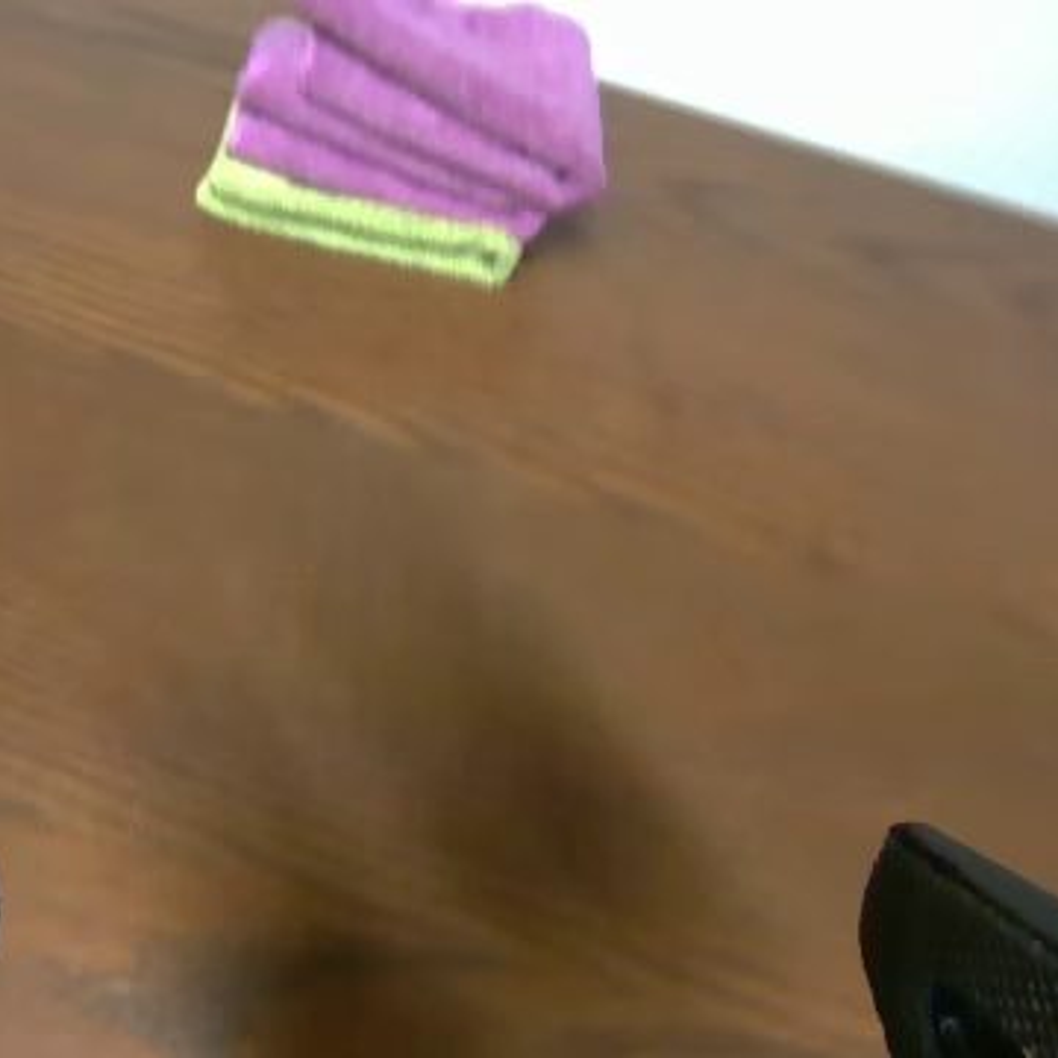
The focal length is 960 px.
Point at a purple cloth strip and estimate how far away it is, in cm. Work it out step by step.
Position in the image: (492, 60)
Edge pixels: (321, 104), (598, 104)
Size in the image = 598 - 321 = 277 px
Physical size: about 12.5 cm
Distance = focal length * physical size / size in the image = 960 * 12.5 / 277 = 43.3 cm
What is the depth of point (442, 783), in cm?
30.1
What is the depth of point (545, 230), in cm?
48.7
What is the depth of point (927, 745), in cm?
34.3
